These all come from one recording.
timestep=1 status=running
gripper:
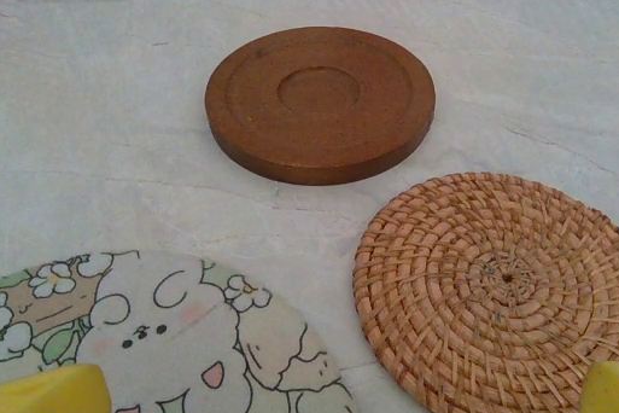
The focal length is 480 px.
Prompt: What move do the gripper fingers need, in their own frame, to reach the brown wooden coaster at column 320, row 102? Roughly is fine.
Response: left by 1 centimeter, up by 2 centimeters, forward by 16 centimeters

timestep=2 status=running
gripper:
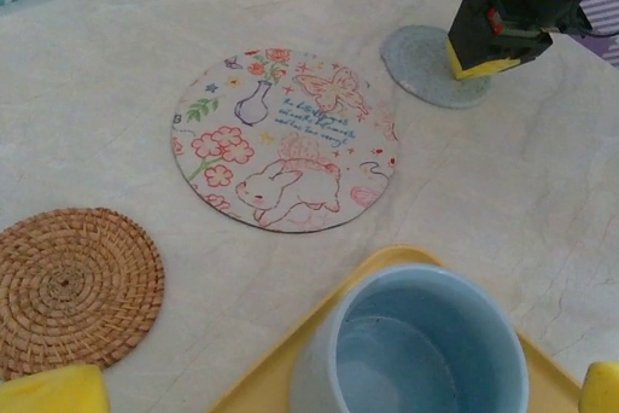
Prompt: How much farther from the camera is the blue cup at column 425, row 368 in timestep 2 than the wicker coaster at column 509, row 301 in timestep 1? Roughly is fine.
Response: 12 centimeters

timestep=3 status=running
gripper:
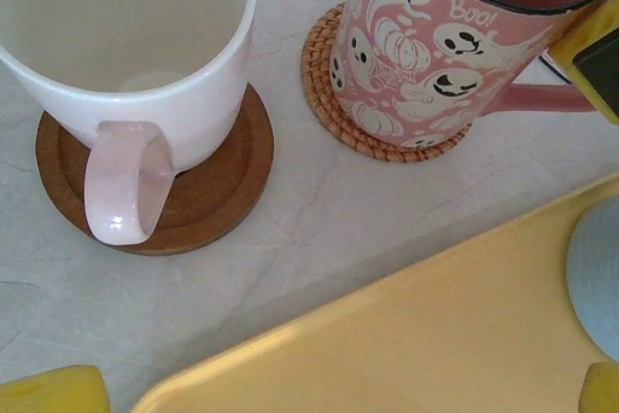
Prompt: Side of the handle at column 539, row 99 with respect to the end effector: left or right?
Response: right

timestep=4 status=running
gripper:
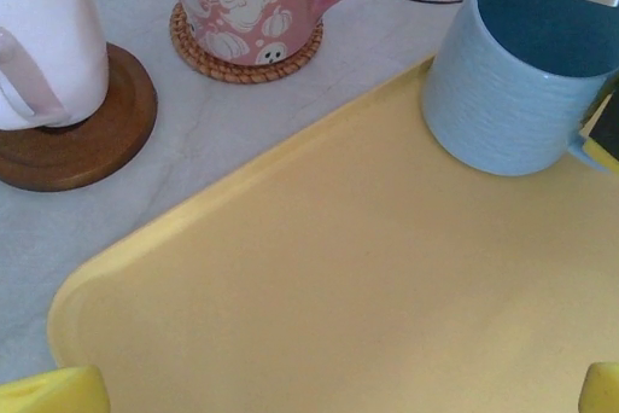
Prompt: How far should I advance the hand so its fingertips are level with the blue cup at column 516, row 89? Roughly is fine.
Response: 16 centimeters

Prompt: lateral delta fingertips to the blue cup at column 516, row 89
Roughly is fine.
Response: right by 8 centimeters

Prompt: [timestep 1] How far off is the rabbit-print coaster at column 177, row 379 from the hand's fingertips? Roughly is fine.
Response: 8 centimeters

